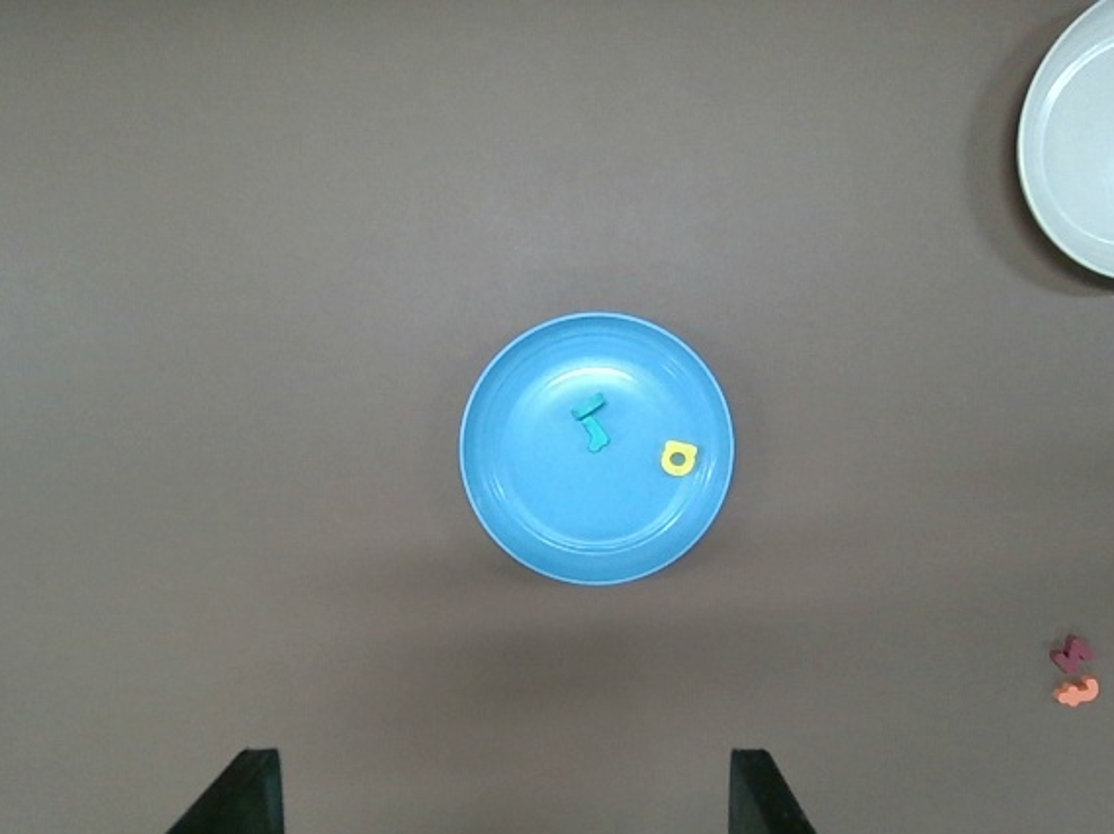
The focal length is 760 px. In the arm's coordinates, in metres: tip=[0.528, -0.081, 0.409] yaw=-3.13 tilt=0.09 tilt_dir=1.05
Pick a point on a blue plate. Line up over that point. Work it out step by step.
Blue plate: at (596, 439)
Going straight down, the gripper lands at: (568, 469)
Gap right in the image ≈ 0.020 m
Gap up in the image ≈ 0.023 m
Image right, in the arm's axes = (cos(yaw), sin(yaw)) = (cos(-3.13), sin(-3.13)) = (-1.000, -0.012)
Image up, in the arm's axes = (-sin(yaw), cos(yaw)) = (0.012, -1.000)
Move = gap right * image right + gap up * image up = 0.020 * (-1.000, -0.012) + 0.023 * (0.012, -1.000) = (-0.020, -0.023) m
Goal = tip + move = (0.528, -0.081) + (-0.020, -0.023) = (0.508, -0.104) m
Length of the move = sqrt((-0.020)^2 + (-0.023)^2) = 0.030 m
Lined up before moving (within 0.02 m)? 0.030 >= 0.02, so no
